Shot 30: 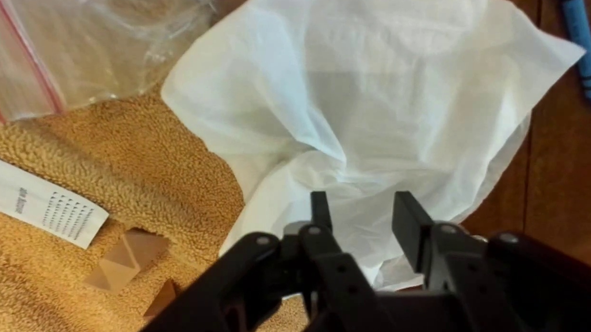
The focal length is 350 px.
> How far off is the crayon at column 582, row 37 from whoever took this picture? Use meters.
About 0.173m
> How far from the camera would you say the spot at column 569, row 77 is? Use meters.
About 0.186m
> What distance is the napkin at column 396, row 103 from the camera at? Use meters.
About 0.176m
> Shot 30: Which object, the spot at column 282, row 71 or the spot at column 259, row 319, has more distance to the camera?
The spot at column 282, row 71
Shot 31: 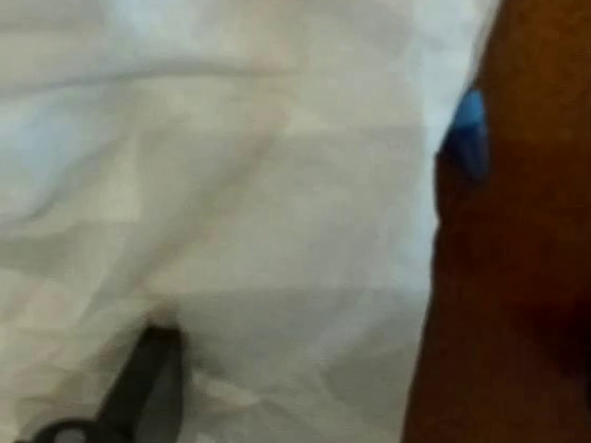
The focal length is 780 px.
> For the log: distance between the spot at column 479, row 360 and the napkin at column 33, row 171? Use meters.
About 0.096m
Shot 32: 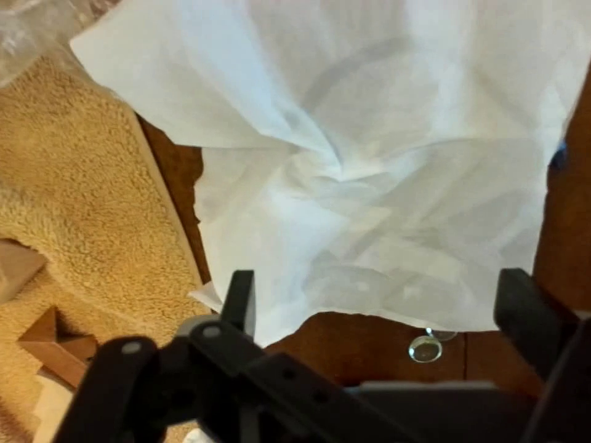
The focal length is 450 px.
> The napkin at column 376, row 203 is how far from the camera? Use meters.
About 0.218m
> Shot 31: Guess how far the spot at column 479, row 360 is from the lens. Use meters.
About 0.163m
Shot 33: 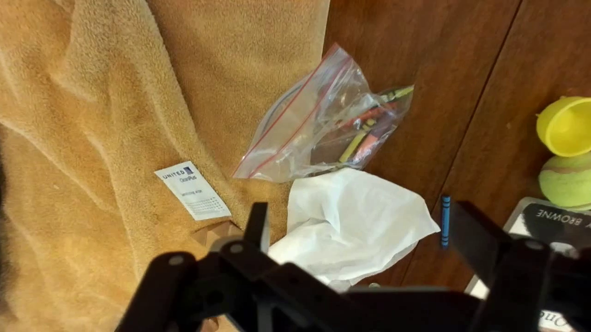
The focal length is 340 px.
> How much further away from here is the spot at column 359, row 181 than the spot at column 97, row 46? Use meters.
About 0.067m
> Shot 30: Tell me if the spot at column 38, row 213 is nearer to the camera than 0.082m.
No
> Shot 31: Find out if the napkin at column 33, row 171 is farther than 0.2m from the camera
No
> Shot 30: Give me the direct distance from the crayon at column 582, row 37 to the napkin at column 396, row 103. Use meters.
About 0.097m
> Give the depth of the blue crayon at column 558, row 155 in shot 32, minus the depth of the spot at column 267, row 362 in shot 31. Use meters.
0.065m
